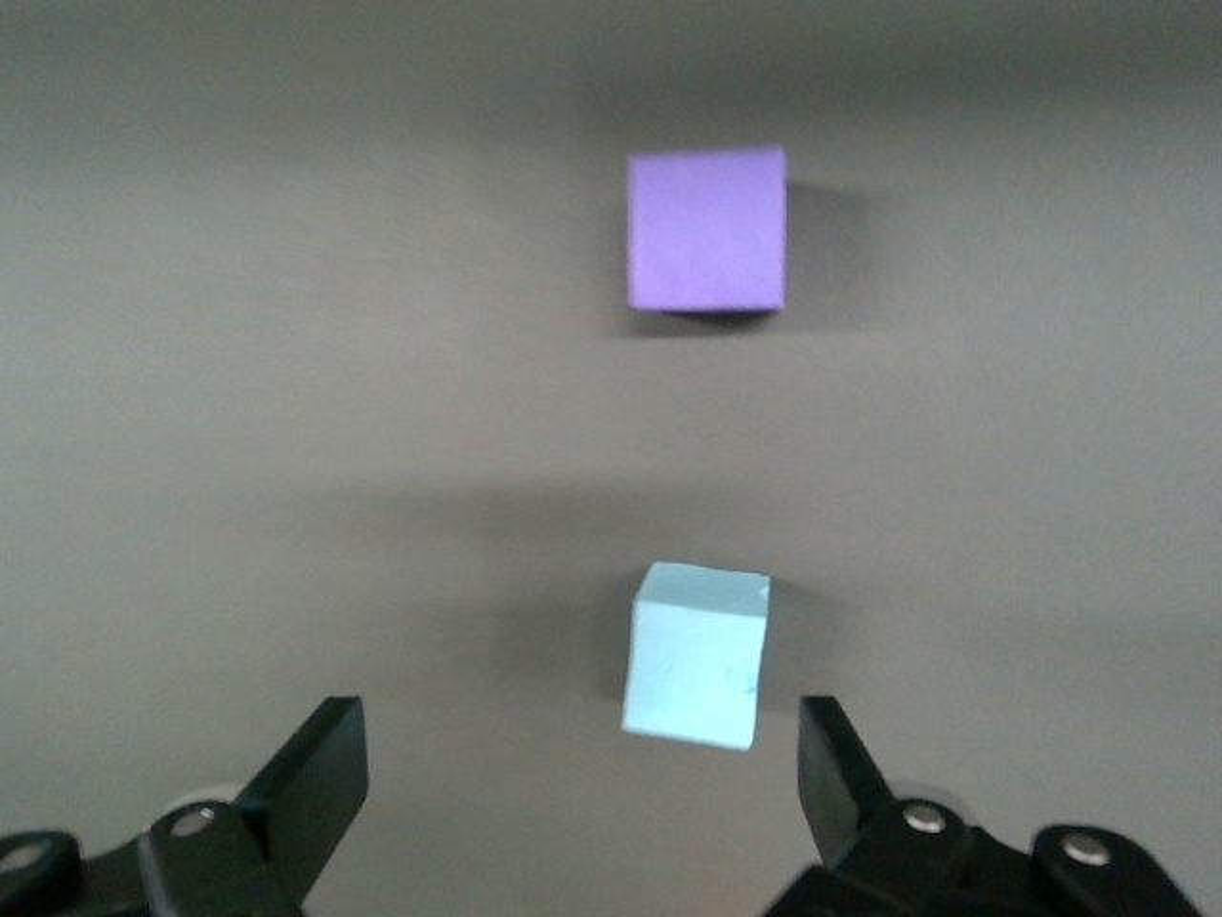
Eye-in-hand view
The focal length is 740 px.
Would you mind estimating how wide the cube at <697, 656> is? 2.3 in.
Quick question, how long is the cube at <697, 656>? 3.3 in.
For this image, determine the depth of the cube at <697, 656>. 12.7 in.
